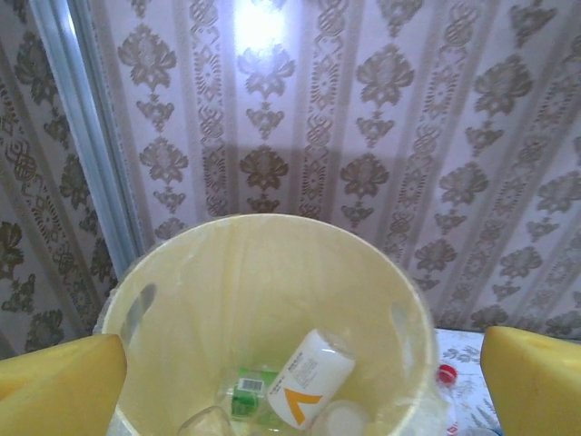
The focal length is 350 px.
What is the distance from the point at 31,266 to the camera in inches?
15.13

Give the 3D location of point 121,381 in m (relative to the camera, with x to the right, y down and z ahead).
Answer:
(-0.046, 0.044, 0.094)

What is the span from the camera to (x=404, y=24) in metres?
0.384

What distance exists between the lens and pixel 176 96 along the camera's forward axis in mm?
445

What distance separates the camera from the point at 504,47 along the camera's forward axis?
15.45 inches

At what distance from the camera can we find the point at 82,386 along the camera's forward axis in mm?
78

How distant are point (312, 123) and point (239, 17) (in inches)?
5.80

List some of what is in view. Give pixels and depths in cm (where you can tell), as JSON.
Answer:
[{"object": "bin", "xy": [182, 300], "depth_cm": 38.7}, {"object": "clear bottles", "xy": [204, 422]}]

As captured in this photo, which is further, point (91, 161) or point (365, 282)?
point (91, 161)

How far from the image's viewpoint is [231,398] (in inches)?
18.67

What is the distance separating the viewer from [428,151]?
0.472 m

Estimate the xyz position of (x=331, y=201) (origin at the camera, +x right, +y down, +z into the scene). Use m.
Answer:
(0.057, -0.026, 0.526)

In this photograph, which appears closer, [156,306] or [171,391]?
[156,306]

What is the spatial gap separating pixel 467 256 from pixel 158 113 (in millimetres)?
515

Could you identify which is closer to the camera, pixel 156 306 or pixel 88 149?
pixel 156 306

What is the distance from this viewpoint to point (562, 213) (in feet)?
1.695

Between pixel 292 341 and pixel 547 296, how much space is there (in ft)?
1.530

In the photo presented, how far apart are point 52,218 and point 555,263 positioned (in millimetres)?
734
